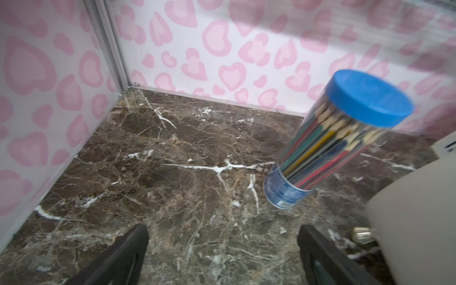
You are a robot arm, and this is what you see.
**The blue-lidded pencil tube: lateral and vertical shift needed to align the TCP (cm)?**
Slide 11.6 cm right and 5.3 cm up.

**Please estimate how far the blue-lidded pencil tube lies ahead of the gripper tips along its pointing axis. Report lengths in cm.**
Roughly 7.0 cm.

